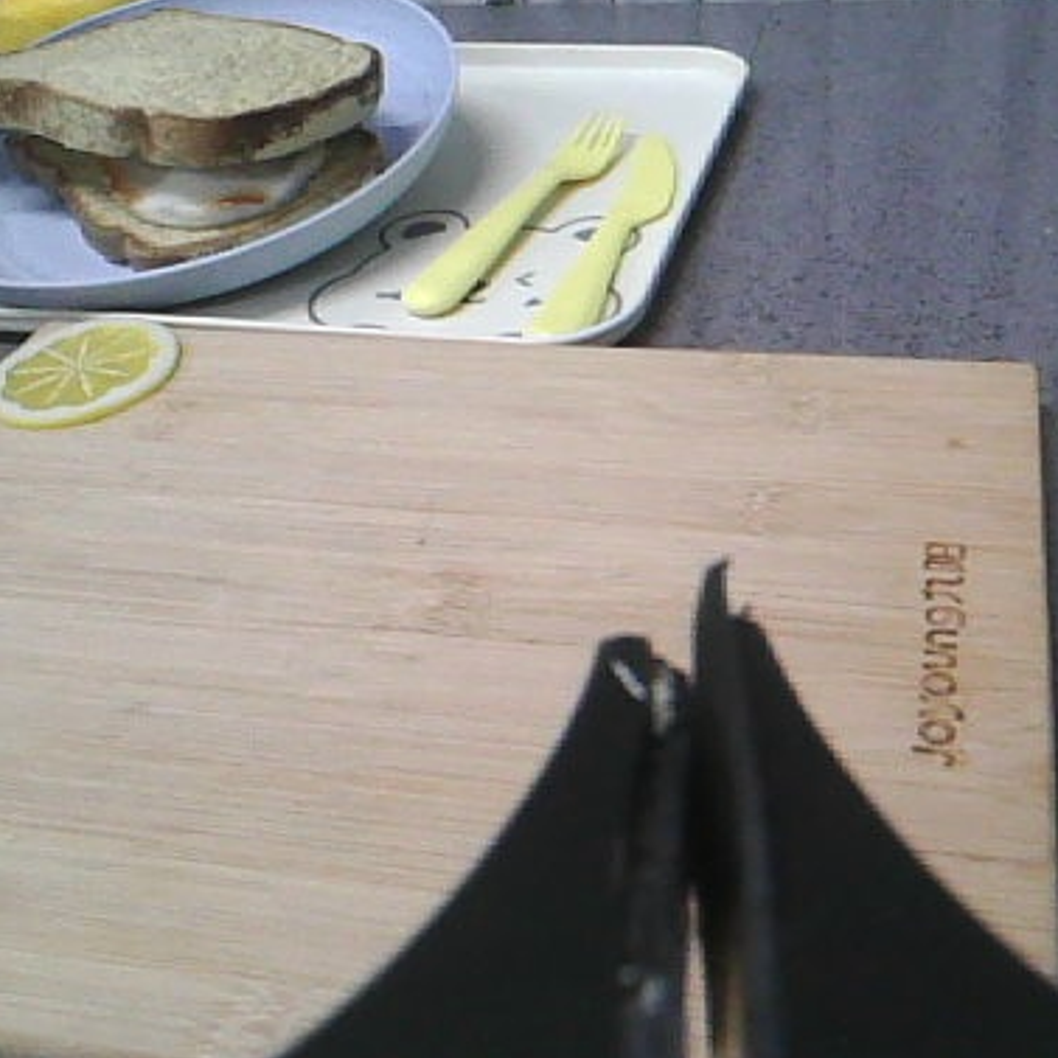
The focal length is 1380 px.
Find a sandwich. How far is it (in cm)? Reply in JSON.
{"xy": [192, 130], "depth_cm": 47.5}
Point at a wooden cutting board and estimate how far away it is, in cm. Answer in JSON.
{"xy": [166, 697], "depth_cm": 32.2}
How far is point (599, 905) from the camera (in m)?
0.075
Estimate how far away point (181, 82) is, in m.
0.501
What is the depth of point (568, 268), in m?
0.508
